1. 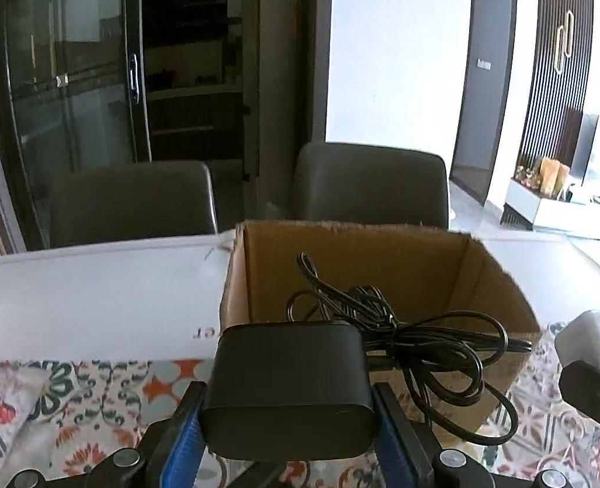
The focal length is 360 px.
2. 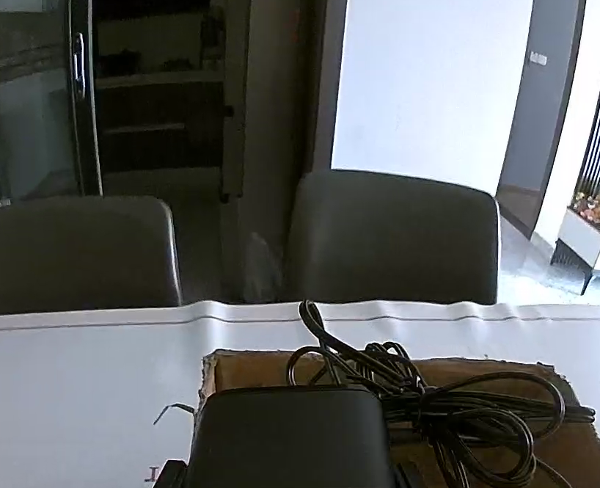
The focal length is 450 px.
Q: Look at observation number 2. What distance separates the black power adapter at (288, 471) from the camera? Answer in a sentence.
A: The photo places the black power adapter at (288, 471) at a depth of 90 mm.
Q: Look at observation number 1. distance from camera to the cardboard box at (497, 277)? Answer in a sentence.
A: Relative to the camera, the cardboard box at (497, 277) sits at a depth of 293 mm.
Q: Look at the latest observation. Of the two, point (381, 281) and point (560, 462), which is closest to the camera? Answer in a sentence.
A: Between point (381, 281) and point (560, 462), the one more in the foreground is point (560, 462).
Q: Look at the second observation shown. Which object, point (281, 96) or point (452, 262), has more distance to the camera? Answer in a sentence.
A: Of point (281, 96) and point (452, 262), the more remote from the camera is point (281, 96).
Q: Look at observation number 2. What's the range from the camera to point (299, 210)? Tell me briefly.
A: The distance from the camera to point (299, 210) is 754 mm.
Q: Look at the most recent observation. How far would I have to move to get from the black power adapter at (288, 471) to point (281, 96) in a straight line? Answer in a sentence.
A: Measured in 3D, the distance from the black power adapter at (288, 471) to point (281, 96) is 1496 mm.
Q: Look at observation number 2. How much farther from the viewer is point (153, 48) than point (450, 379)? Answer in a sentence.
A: Taking point (450, 379) as the reference, point (153, 48) is farther away by 2640 mm.
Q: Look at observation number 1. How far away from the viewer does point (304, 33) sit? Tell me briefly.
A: Point (304, 33) appears at a camera distance of 1302 mm.
